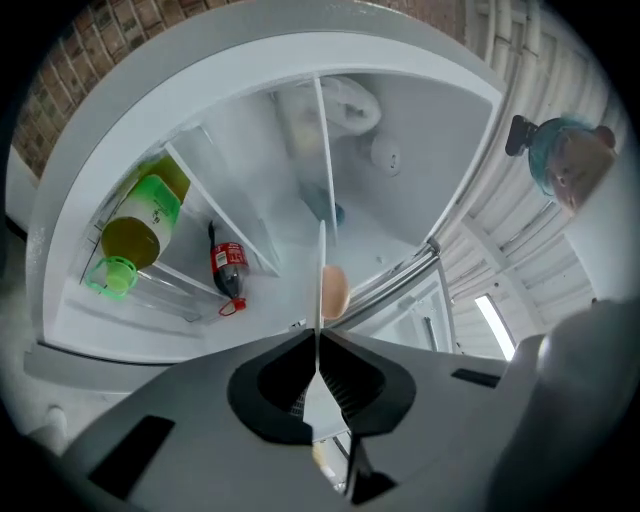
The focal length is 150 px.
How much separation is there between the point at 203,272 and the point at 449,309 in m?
0.756

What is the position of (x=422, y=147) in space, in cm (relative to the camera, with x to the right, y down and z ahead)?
(22.0, -23.1, 24.1)

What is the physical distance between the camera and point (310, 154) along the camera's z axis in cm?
38.2

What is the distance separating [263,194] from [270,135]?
0.208 meters

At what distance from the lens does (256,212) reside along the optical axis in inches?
21.76

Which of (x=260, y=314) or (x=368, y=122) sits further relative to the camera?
(x=260, y=314)

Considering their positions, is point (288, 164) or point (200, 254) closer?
point (200, 254)

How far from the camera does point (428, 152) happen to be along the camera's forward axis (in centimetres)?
23.7

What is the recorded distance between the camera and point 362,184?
1.679ft

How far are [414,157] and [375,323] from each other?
0.414m

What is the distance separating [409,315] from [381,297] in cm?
9.7

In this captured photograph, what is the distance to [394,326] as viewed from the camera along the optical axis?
0.356m

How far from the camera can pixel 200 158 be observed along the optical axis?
0.285 metres

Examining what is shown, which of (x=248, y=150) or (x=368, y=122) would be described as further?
(x=248, y=150)

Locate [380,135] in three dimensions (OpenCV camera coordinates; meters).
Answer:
(0.160, -0.311, 0.312)

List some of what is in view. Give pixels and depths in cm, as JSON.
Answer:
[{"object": "smaller dark cola bottle", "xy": [227, 267], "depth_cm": 35.2}]

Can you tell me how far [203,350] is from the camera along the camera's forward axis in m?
0.344

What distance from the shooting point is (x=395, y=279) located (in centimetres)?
38.8
